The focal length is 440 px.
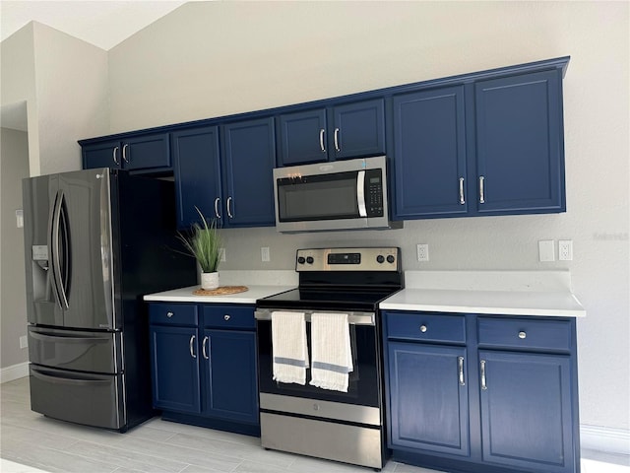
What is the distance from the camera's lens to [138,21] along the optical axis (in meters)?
3.75

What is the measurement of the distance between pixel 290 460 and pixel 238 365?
64 centimetres

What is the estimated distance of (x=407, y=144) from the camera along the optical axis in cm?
256

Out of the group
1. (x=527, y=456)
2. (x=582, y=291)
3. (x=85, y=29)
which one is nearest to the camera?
(x=527, y=456)

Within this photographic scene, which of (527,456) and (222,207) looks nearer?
(527,456)

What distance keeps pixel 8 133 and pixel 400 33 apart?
3783 millimetres

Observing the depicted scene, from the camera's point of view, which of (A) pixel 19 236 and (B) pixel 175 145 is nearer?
(B) pixel 175 145

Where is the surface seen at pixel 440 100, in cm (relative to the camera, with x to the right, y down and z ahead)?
(71, -77, 248)

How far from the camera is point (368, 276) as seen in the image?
9.48ft

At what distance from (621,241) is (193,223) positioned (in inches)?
108

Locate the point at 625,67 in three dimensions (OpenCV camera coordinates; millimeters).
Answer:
(1723, -936, 2428)

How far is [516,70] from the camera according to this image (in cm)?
229

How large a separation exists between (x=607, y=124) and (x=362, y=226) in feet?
4.89

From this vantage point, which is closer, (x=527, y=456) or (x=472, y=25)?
(x=527, y=456)

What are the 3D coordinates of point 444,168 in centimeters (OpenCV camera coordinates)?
(74, -38, 249)

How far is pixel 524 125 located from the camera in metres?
2.31

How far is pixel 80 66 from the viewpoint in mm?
3797

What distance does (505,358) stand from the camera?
2.12m

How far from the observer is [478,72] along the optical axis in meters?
2.36

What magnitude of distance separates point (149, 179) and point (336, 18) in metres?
1.76

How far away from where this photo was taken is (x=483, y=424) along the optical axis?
2.16 meters

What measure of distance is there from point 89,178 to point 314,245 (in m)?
1.56

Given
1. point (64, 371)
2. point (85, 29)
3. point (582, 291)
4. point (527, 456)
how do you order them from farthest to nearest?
1. point (85, 29)
2. point (64, 371)
3. point (582, 291)
4. point (527, 456)
